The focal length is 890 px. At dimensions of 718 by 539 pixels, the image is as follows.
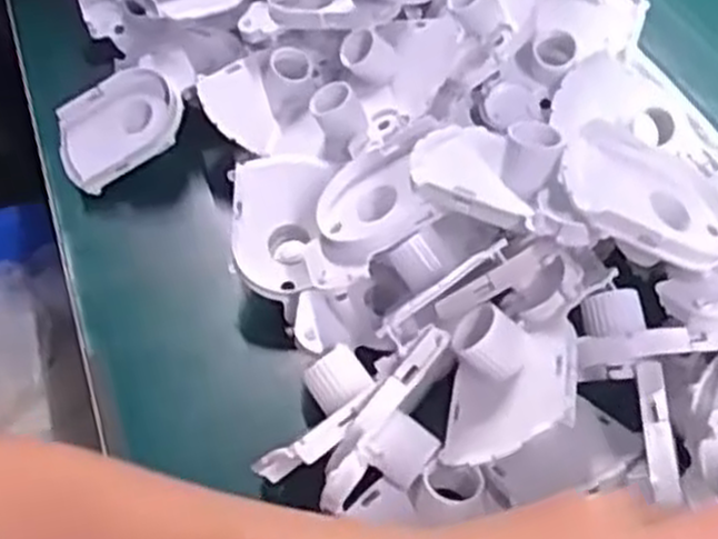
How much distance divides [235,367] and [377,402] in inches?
4.79

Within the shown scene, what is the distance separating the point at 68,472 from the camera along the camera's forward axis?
33.4cm

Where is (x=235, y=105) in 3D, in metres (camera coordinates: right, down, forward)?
(-0.077, -0.103, 0.566)

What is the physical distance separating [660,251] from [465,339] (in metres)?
0.093

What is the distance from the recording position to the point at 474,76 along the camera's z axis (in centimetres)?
53.0

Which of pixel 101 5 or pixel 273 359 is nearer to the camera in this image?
pixel 273 359

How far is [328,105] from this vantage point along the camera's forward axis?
51.8 centimetres

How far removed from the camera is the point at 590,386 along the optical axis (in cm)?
43.7

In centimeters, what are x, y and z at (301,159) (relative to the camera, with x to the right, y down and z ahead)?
(-3.2, -6.2, 51.1)

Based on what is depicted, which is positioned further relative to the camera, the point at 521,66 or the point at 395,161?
the point at 521,66

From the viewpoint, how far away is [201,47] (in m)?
0.626

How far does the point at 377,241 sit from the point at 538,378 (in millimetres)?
107

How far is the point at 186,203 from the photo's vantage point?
56.9 cm

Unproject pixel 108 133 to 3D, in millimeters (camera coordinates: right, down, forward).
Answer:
(-158, -85, 571)

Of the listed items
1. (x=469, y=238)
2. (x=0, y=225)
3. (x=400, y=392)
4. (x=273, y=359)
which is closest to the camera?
(x=400, y=392)

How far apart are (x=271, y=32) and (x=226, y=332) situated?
198 millimetres

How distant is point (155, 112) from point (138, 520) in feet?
1.021

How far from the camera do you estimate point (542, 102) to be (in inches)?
21.15

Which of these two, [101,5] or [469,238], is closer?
[469,238]

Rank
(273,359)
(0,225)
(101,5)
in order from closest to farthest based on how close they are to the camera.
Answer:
(273,359), (101,5), (0,225)

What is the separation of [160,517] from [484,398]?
0.154 m

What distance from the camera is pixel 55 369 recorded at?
70.1 centimetres

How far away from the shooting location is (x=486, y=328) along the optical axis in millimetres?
387
